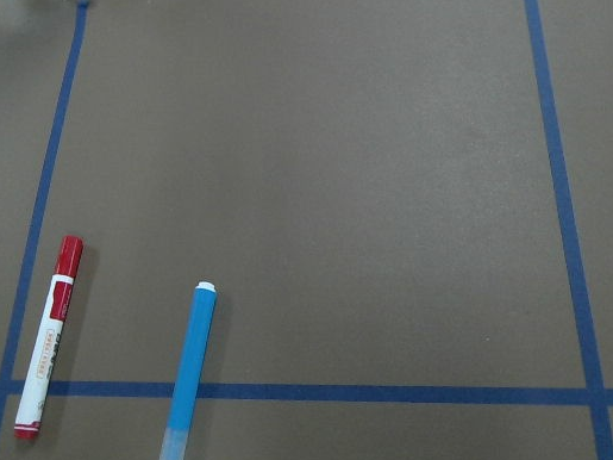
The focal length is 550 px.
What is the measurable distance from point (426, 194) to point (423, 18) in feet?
0.54

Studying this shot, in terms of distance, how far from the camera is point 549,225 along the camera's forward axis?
0.38 metres

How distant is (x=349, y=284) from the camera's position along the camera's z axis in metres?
0.39

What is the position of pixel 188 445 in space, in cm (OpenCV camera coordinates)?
(-7.7, 14.1, 35.7)

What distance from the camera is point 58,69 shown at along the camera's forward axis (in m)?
0.49

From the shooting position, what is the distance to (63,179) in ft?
1.47

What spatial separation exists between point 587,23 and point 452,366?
294mm

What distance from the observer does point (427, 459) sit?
33.8cm

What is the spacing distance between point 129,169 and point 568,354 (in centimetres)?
34.6

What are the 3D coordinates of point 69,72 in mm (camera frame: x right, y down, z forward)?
(-216, -144, 491)

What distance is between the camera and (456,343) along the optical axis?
362mm

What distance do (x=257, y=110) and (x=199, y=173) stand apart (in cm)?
7.2

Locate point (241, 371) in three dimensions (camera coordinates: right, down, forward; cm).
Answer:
(-4.4, 9.6, 37.1)

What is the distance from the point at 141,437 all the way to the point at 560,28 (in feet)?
1.44

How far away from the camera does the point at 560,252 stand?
0.38 meters

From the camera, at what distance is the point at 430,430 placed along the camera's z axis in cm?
34.4

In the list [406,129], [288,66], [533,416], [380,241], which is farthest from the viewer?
[288,66]

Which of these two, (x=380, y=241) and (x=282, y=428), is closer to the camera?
(x=282, y=428)

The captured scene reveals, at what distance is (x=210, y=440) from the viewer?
35.7 centimetres

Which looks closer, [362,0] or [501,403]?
[501,403]

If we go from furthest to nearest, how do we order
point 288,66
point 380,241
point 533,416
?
point 288,66 > point 380,241 > point 533,416

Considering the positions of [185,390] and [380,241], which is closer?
[185,390]

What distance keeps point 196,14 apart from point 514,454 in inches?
16.99
